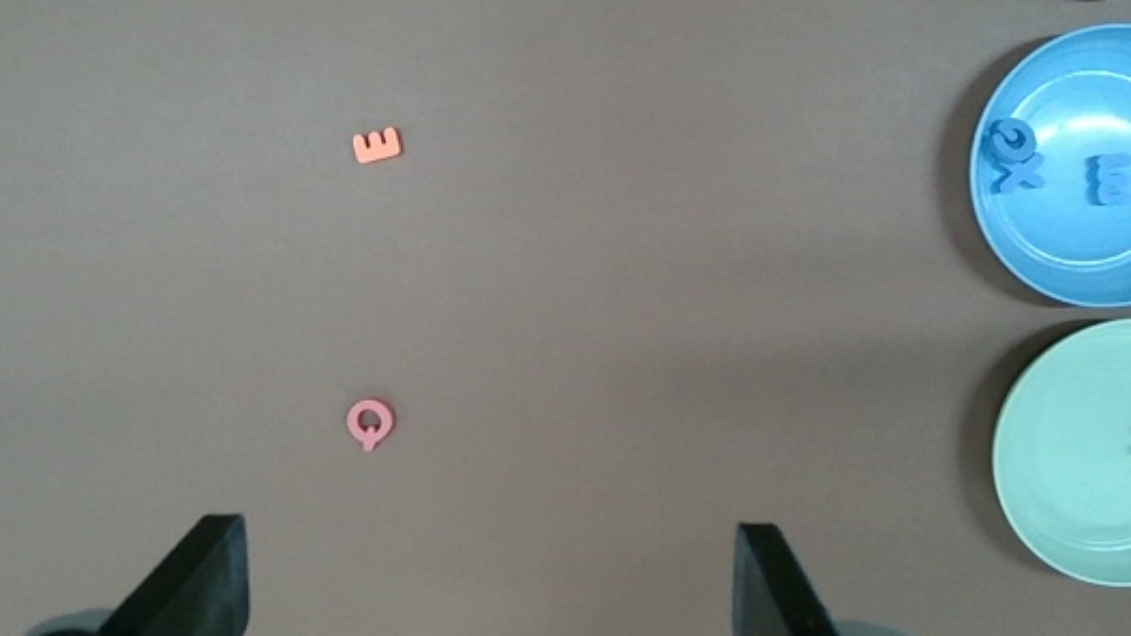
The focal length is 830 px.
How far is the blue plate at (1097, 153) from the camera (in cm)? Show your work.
True span ≈ 19.6 cm
Edges: (1096, 26), (1096, 305)
Span in the image = 305 - 26 = 279 px
Depth = focal length * true span / span in the image = 830 * 19.6 / 279 = 58.3 cm
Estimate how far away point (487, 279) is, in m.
0.61
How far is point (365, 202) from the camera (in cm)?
60.8
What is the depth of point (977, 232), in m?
0.61
